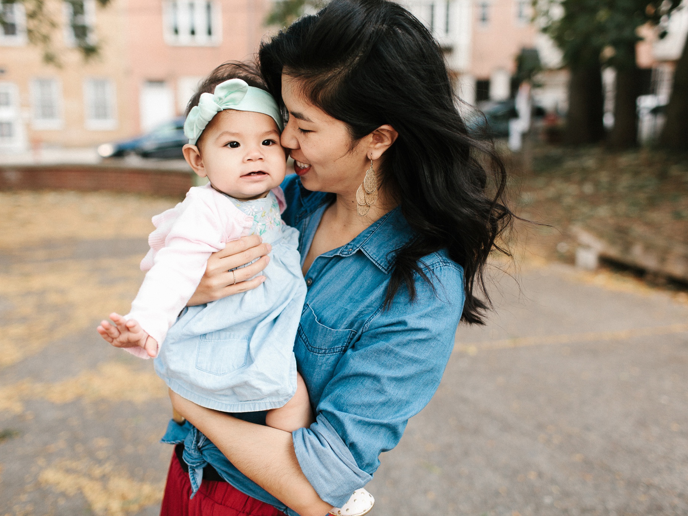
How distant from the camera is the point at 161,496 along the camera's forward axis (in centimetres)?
276

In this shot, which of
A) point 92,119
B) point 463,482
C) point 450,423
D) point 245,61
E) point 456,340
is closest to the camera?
point 245,61

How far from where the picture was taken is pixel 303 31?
137 centimetres

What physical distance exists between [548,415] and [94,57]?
904 centimetres

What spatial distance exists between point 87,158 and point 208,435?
20.7 m

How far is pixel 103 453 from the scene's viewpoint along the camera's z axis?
3010 millimetres

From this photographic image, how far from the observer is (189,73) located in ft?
74.3

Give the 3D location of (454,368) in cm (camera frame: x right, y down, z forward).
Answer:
(78, 78, 402)

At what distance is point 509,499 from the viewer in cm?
270

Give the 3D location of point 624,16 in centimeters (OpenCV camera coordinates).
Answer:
(364, -313, 732)

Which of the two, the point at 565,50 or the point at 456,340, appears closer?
the point at 456,340

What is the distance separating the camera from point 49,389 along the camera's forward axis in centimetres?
366

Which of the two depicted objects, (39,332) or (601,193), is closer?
(39,332)

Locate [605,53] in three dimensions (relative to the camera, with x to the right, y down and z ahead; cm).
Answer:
(538, -422, 1162)

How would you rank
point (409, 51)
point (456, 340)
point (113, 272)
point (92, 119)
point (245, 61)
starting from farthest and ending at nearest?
1. point (92, 119)
2. point (113, 272)
3. point (456, 340)
4. point (245, 61)
5. point (409, 51)

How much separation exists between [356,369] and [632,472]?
2341mm

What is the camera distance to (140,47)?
73.2 ft

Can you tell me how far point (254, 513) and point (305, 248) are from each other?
709 mm

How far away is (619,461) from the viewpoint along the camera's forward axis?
9.68 ft

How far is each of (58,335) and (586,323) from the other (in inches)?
172

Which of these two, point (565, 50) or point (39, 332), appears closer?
point (39, 332)

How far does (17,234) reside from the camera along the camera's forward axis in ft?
26.5

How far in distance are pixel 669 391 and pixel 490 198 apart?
2.91 metres
